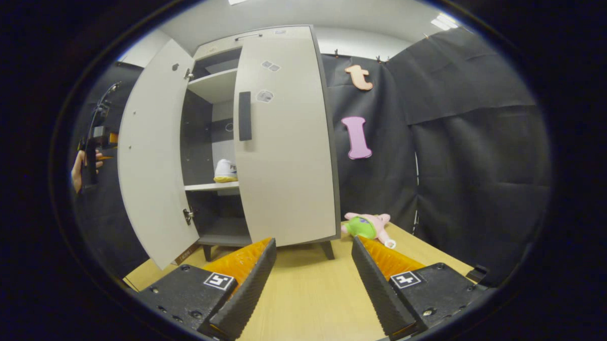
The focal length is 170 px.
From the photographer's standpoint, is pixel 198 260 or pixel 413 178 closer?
pixel 198 260

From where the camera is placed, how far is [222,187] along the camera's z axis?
0.444 metres

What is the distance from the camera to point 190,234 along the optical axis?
396 millimetres

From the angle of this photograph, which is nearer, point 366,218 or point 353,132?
point 366,218

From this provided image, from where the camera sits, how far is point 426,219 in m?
0.887

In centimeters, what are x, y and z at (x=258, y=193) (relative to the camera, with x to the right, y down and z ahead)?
(-12.0, 6.9, 41.3)

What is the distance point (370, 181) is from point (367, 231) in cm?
48.1

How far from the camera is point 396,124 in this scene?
0.971m

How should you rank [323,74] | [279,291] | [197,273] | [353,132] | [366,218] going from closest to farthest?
1. [197,273]
2. [279,291]
3. [323,74]
4. [366,218]
5. [353,132]

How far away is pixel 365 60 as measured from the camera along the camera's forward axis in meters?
1.001

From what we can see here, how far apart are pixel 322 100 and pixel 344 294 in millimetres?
613

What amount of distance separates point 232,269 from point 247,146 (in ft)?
1.178

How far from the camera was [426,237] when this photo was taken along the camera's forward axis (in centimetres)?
85.7

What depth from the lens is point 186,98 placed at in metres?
0.445

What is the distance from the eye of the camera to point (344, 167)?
3.177 ft

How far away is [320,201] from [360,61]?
133.5 centimetres

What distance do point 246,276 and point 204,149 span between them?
693 millimetres

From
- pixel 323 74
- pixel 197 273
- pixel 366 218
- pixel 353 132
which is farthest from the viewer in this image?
pixel 353 132

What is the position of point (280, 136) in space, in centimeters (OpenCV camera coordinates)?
(-6.2, -10.1, 41.4)

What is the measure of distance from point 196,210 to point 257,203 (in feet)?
0.930

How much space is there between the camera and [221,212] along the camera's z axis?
0.679 m

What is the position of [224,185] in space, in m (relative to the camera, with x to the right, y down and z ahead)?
(-0.235, 0.047, 0.438)

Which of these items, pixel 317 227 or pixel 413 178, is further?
pixel 413 178
